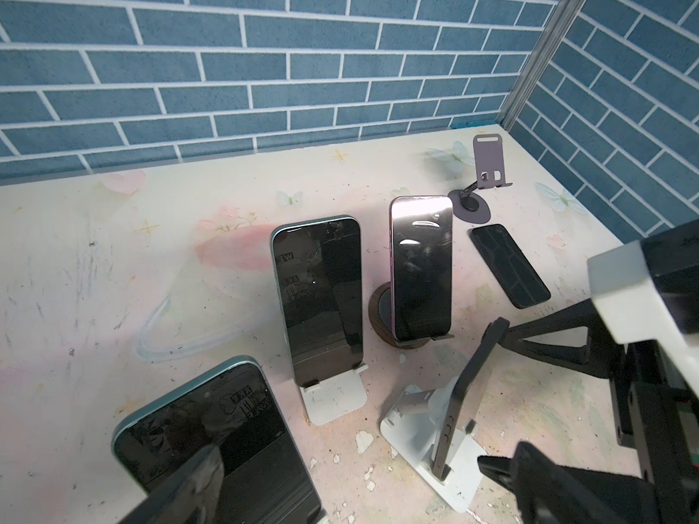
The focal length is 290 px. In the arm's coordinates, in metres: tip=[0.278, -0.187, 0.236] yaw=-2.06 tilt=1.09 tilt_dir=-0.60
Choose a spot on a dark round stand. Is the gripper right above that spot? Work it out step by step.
Dark round stand: pixel (380, 312)
Where the gripper would land: (315, 483)
Offset right in the image ≈ 0.065 m
Offset up in the image ≈ 0.169 m
Image right, in the arm's axes = (cos(yaw), sin(yaw)) = (cos(-2.06), sin(-2.06)) = (-0.470, -0.883)
Image up, in the arm's axes = (-sin(yaw), cos(yaw)) = (0.883, -0.470)
Move = offset right × image right + offset up × image up = 0.065 × (-0.470, -0.883) + 0.169 × (0.883, -0.470) = (0.119, -0.137) m
Goal = tip + move = (0.278, -0.187) + (0.119, -0.137) = (0.397, -0.324) m
Length of the move = √(0.119² + (-0.137)²) = 0.181 m
Lined up (within 0.02 m)? 0.181 ≥ 0.02, so no
